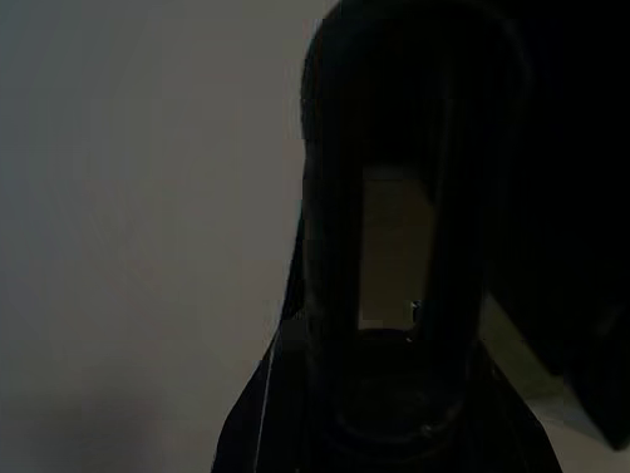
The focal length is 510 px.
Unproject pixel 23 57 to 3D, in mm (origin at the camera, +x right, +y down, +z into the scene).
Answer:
(-177, -109, 306)

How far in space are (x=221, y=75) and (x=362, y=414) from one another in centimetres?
31.4

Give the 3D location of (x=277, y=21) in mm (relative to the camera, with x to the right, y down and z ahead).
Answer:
(-24, -140, 328)

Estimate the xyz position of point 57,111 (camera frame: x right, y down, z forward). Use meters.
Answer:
(-0.168, -0.082, 0.329)

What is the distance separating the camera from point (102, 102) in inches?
13.11

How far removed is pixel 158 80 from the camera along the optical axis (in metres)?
0.334

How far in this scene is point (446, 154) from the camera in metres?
0.062

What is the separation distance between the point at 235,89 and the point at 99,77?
87 mm

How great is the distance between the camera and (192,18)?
317mm

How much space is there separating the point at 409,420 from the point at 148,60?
317mm

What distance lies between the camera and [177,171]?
1.228 ft

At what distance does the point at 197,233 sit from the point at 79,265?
9.5cm

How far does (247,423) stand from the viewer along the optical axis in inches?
2.65

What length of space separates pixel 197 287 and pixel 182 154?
0.418 feet

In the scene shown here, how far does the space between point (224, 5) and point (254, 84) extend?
0.177ft

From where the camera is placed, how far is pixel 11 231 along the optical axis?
36.9 cm

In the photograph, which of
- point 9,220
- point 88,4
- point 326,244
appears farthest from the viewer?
point 9,220

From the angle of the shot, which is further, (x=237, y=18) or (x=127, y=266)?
(x=127, y=266)

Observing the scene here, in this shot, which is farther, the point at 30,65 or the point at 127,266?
the point at 127,266

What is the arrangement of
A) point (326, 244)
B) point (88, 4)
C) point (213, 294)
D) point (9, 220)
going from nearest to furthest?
point (326, 244), point (88, 4), point (9, 220), point (213, 294)

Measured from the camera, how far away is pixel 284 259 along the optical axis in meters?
0.443

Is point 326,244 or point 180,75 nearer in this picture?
point 326,244

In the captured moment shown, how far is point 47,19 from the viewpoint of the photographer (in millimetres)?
297
